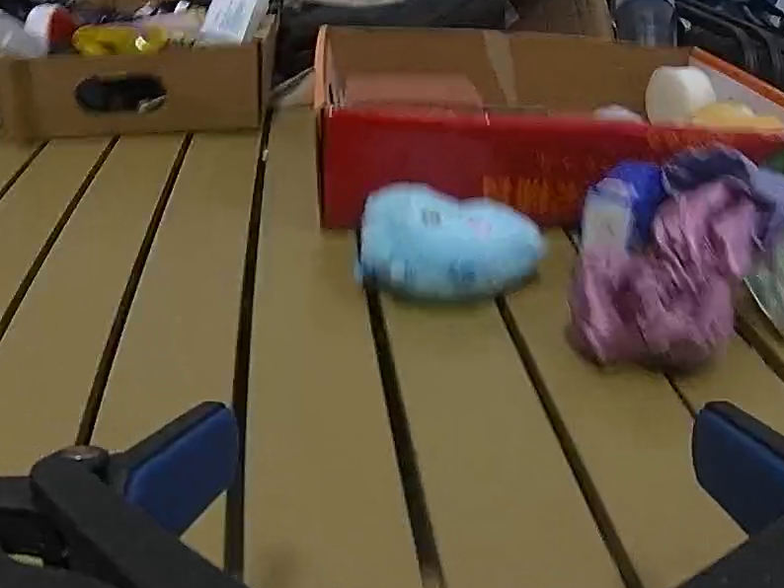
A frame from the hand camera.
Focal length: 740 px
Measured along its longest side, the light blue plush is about 8.4cm.
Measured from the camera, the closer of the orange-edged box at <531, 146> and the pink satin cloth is the pink satin cloth.
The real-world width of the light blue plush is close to 4.9cm.
